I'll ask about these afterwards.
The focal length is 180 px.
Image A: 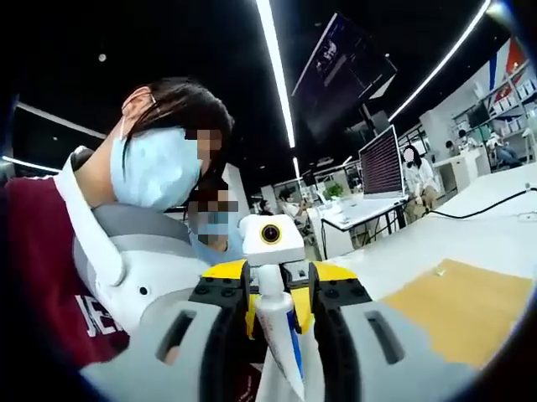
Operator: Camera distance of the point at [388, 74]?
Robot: 40.5 cm from the camera.
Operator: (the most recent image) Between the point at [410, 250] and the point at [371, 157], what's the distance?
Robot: Somewhere around 47.8 cm.
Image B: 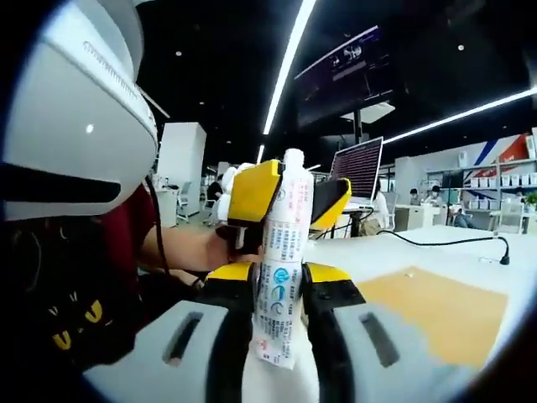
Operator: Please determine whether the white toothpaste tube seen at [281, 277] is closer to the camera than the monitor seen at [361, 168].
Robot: yes
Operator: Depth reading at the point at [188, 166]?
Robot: Roughly 366.8 cm.
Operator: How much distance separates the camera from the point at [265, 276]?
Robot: Estimated at 9.5 cm.
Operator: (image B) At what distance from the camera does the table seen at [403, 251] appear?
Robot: Roughly 37.8 cm from the viewpoint.
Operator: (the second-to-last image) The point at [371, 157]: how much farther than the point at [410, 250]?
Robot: I'd say 35.9 cm.
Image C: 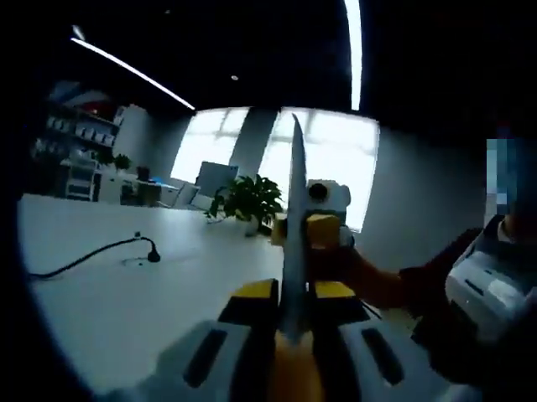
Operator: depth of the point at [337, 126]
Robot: The point at [337, 126] sits about 266.7 cm away.
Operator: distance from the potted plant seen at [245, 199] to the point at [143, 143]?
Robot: Roughly 428.8 cm.
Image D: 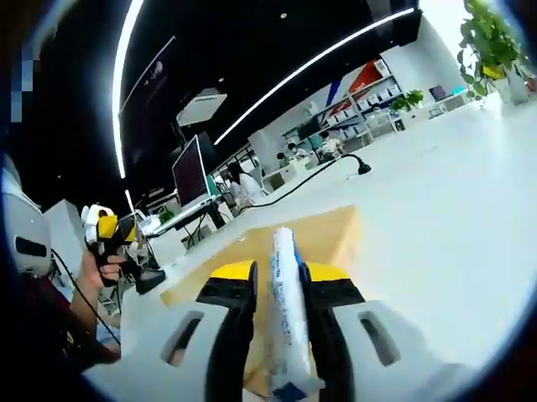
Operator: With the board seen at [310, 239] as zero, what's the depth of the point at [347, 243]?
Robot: Estimated -3.4 cm.
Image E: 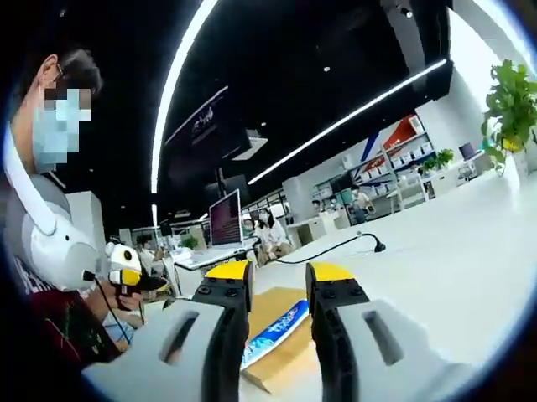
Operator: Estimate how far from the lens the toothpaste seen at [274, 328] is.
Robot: 18.6 cm or so.
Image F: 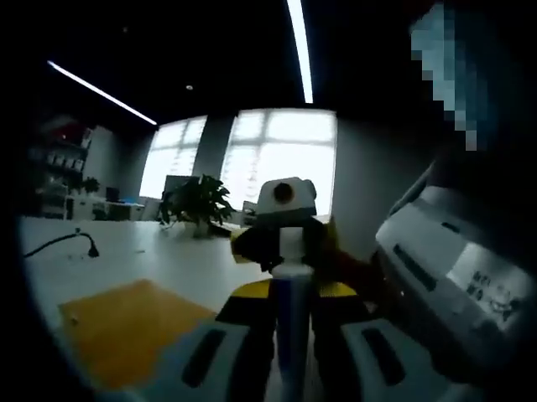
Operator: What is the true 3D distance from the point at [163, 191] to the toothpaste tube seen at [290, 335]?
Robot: Somewhere around 370.2 cm.
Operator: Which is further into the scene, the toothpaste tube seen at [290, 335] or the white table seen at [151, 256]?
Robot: The white table is the farther one.
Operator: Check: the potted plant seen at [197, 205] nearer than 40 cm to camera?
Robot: no
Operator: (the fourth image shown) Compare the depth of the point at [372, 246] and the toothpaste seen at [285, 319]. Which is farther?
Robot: Probably the point at [372, 246].
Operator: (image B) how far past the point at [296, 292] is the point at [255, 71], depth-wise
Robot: Just about 245.0 cm.
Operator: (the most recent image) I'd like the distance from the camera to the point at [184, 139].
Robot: Somewhere near 321.3 cm.
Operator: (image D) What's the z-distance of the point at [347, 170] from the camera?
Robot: 57.4 cm.
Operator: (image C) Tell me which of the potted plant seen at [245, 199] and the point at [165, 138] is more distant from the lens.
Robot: The point at [165, 138], it's more distant.
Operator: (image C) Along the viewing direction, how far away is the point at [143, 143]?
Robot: The depth is 317.6 cm.
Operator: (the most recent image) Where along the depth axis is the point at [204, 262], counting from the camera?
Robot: Approximately 52.9 cm.
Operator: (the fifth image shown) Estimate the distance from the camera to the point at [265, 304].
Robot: It's about 30.0 cm away.
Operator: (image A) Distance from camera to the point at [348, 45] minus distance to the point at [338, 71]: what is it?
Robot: Something like -11.4 cm.
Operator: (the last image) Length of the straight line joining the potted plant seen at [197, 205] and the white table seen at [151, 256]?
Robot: Estimated: 55.0 cm.
